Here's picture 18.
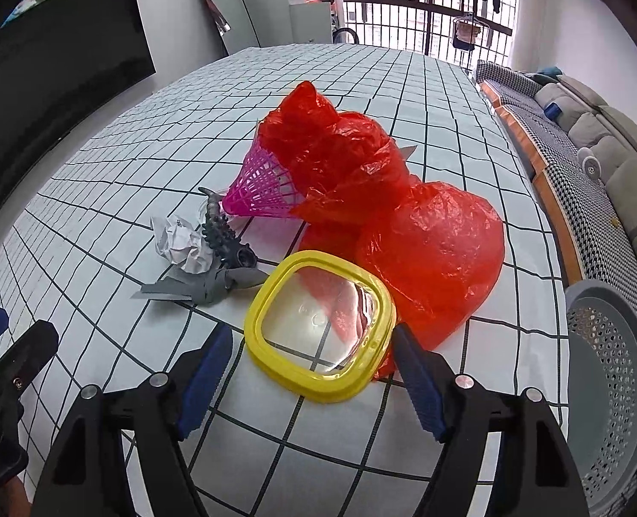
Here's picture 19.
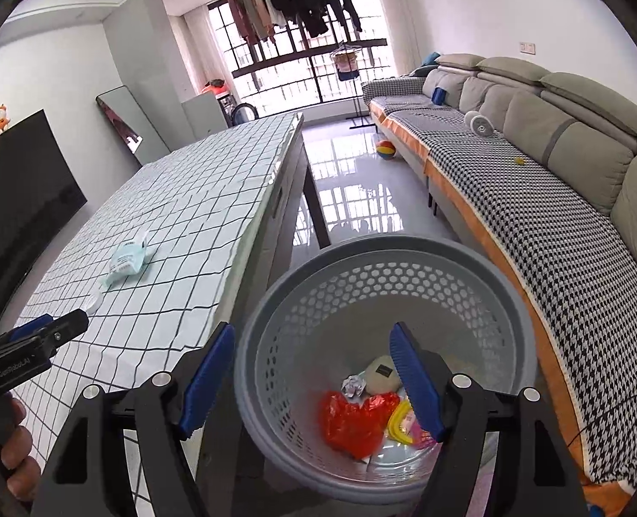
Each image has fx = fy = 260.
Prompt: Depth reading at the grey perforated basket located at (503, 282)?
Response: about 19.6 centimeters

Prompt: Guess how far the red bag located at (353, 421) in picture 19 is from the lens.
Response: about 29.7 centimeters

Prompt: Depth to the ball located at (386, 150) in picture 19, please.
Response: about 204.2 centimeters

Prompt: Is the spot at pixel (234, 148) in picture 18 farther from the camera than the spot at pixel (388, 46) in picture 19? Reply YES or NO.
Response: NO

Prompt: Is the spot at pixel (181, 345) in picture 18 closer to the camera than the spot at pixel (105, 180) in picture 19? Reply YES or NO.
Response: YES

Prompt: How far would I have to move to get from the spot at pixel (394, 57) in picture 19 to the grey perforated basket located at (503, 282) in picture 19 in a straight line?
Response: about 383.1 centimeters

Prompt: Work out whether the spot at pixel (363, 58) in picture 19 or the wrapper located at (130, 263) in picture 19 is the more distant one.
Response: the spot at pixel (363, 58) in picture 19

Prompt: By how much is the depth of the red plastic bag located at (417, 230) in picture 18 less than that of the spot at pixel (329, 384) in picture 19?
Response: 26.1 centimeters

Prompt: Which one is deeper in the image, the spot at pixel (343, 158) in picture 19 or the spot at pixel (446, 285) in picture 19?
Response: the spot at pixel (343, 158) in picture 19

